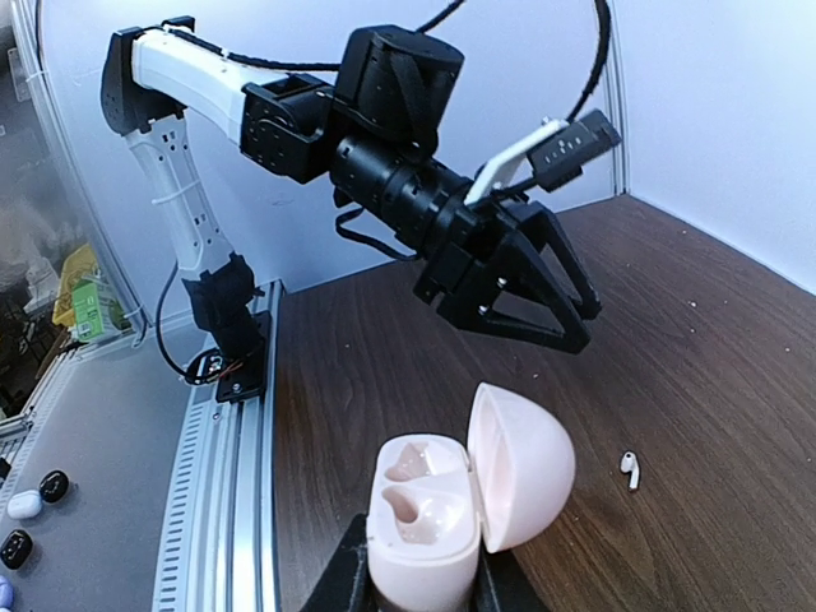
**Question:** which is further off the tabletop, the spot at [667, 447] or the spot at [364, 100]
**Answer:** spot at [364, 100]

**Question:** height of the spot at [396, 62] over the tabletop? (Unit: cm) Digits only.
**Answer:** 31.9

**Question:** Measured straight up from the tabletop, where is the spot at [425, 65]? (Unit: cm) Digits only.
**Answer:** 31.4

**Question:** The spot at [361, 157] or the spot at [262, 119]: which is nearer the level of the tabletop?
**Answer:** spot at [361, 157]

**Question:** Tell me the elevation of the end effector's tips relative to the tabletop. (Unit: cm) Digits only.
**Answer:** 22.5

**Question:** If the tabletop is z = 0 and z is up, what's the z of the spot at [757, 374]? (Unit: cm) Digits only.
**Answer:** 0.0

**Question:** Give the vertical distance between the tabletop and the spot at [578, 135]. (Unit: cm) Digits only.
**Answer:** 26.6

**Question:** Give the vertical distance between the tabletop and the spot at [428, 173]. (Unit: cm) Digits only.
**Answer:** 24.5

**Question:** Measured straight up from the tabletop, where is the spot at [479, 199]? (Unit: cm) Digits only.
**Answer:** 23.2

